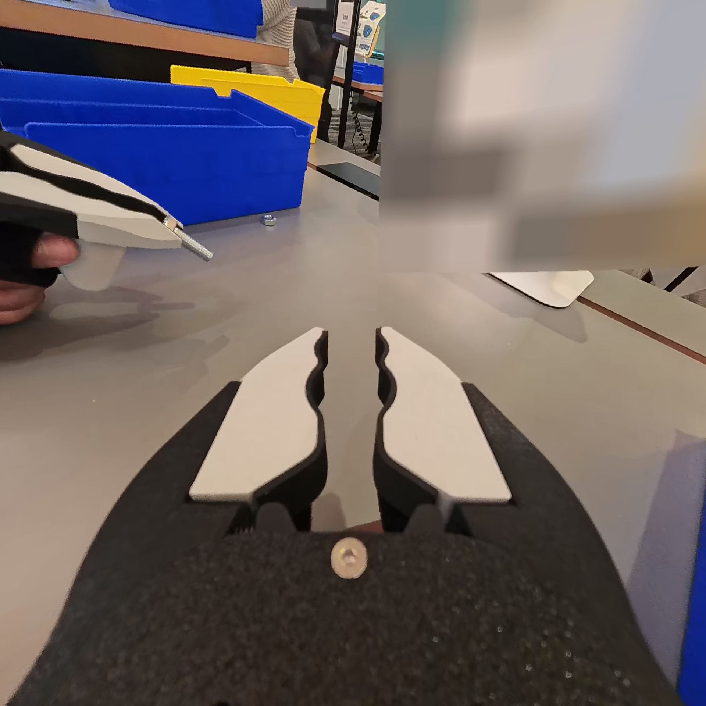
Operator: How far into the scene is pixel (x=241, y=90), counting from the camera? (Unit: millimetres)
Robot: 539 mm
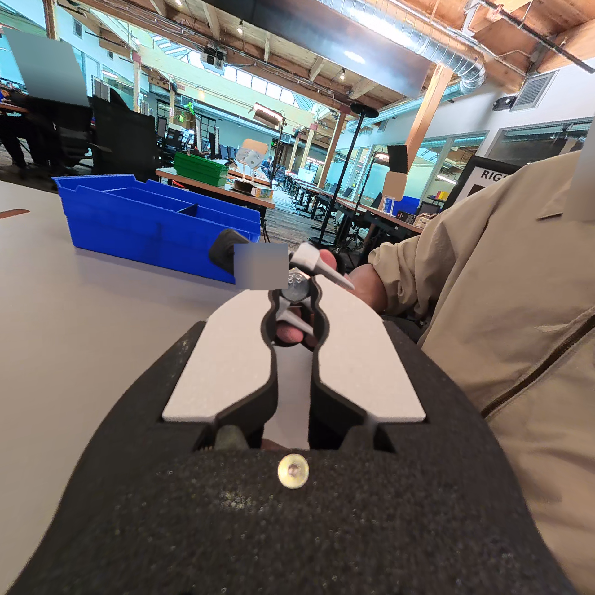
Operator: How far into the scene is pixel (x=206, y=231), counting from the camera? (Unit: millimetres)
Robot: 392 mm
